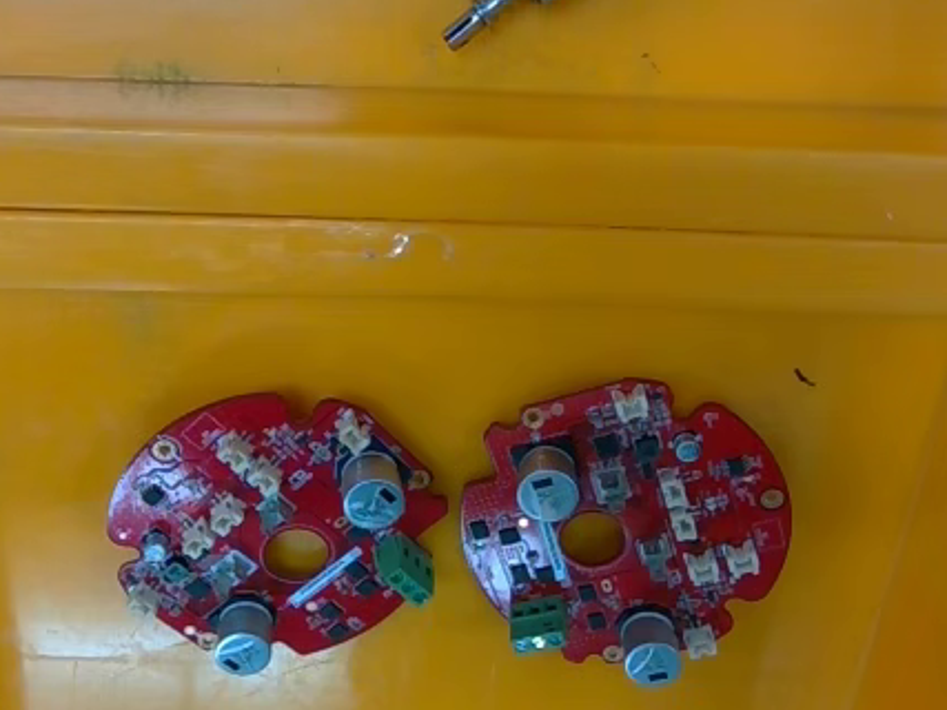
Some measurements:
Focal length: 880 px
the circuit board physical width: 9.6 cm.
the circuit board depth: 24.7 cm.
